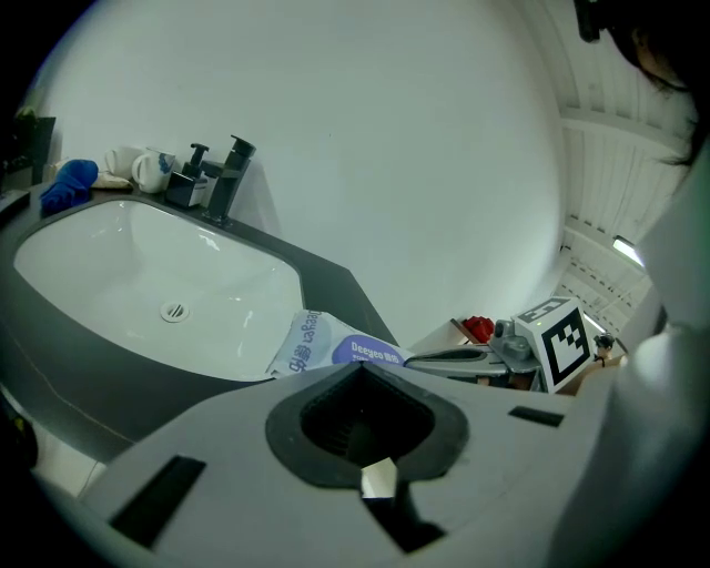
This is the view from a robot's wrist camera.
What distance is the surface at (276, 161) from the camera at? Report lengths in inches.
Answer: about 12.8in
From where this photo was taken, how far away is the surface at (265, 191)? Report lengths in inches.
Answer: about 13.8in
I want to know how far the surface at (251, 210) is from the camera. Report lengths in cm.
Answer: about 36.0cm
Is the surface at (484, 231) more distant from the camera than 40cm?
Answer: yes
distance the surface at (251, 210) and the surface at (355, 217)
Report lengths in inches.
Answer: about 11.2in
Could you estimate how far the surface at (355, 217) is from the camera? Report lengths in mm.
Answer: about 472mm
